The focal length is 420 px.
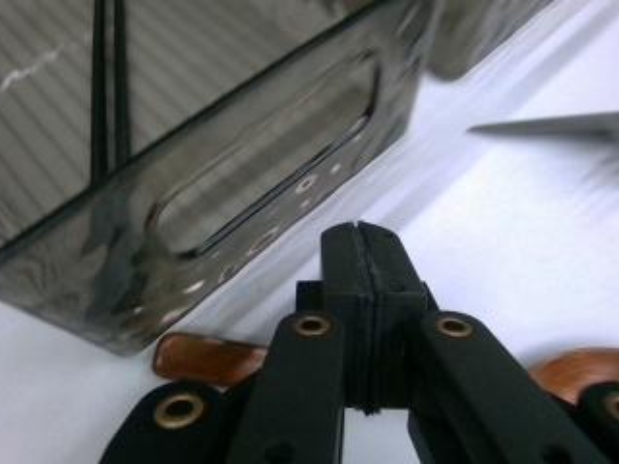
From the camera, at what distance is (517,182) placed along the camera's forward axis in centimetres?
17.2

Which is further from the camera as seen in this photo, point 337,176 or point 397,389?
point 337,176

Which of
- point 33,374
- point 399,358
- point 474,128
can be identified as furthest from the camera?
point 474,128

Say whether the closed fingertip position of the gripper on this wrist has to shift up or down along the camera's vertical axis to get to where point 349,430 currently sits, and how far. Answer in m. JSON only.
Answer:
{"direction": "down", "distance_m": 0.057}

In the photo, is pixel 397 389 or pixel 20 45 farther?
pixel 20 45

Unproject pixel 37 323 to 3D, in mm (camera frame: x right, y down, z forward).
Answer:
(-99, 34, 153)

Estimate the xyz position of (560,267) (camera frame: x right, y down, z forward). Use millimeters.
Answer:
(94, 13, 155)

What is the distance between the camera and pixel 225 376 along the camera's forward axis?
13.8 centimetres

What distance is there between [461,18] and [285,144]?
0.291 ft

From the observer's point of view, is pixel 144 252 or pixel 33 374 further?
pixel 33 374

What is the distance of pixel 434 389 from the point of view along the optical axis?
0.205ft

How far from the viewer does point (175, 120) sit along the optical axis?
0.629ft

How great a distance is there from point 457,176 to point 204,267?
0.109m

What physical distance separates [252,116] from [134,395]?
102mm

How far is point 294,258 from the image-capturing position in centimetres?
16.2

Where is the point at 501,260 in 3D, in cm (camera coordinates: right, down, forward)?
(7.3, 1.1, 15.8)

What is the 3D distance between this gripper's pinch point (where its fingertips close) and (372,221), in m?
0.058

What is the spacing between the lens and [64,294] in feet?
0.319

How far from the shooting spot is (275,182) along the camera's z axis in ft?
0.577

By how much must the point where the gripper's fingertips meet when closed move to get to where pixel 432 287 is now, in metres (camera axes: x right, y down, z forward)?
(0.033, 0.014, 0.042)

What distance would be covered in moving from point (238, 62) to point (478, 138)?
0.392ft

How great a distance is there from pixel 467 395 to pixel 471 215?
12.4 centimetres

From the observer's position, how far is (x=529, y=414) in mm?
50

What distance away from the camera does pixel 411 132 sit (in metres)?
0.186

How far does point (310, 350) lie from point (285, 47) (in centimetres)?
18.3

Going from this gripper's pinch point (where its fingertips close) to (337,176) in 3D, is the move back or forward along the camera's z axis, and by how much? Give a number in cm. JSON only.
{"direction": "forward", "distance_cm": 5.1}

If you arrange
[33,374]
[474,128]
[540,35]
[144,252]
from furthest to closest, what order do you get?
[540,35] → [474,128] → [33,374] → [144,252]
